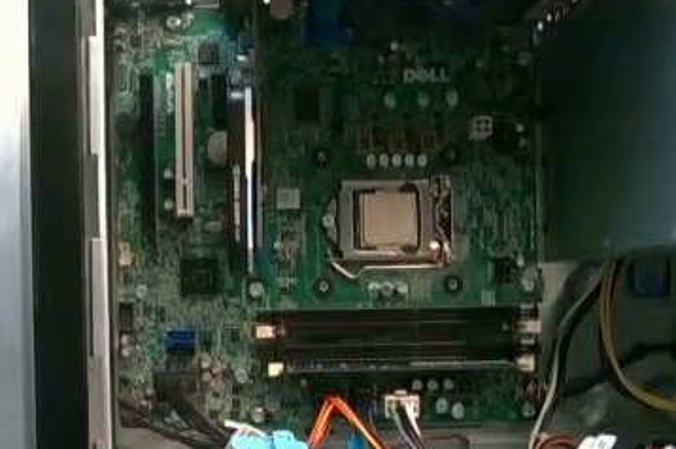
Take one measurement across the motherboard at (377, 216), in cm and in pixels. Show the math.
Real size ≈ 24.2 cm
Edges: (117, 220), (536, 214)
Apparent size = √((536 − 117)² + (220 − 214)²) = 419 px
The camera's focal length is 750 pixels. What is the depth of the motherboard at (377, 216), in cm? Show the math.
Depth = focal length × real size / apparent size = 750 × 24.2 / 419 = 43.3 cm
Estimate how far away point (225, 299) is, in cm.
43.0
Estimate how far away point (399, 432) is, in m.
0.418
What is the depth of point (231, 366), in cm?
43.0
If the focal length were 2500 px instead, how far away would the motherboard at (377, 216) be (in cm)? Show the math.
Depth = focal length × real size / apparent size = 2500 × 24.2 / 419 = 144.4 cm
